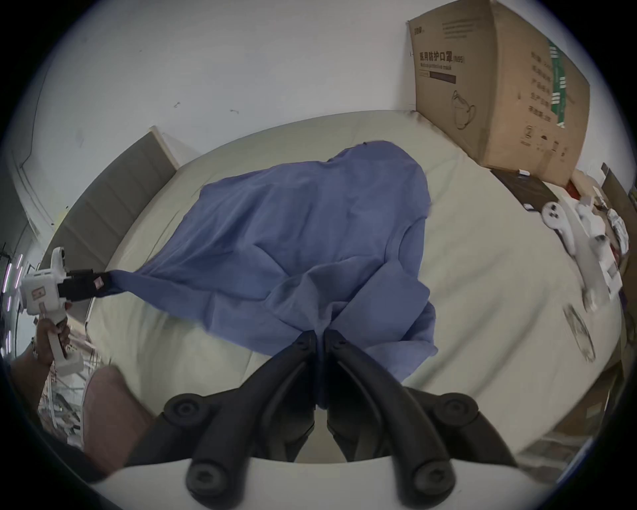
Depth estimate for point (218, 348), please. 220 mm.
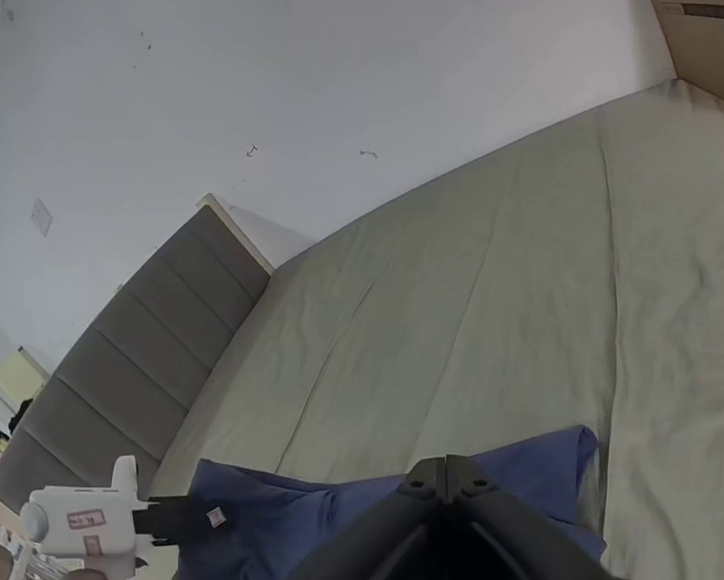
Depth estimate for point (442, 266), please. 695 mm.
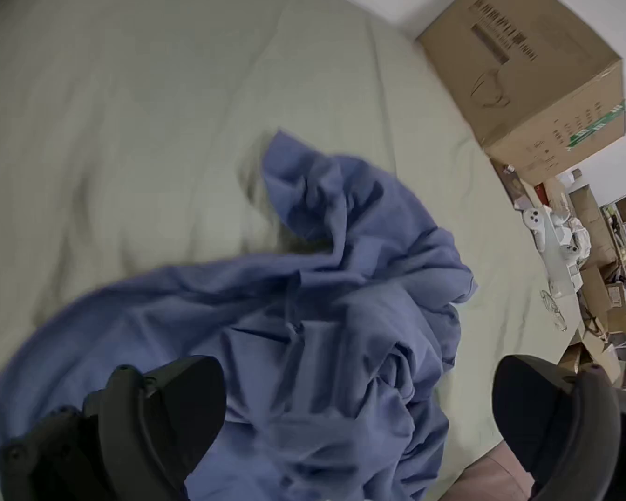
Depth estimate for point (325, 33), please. 408 mm.
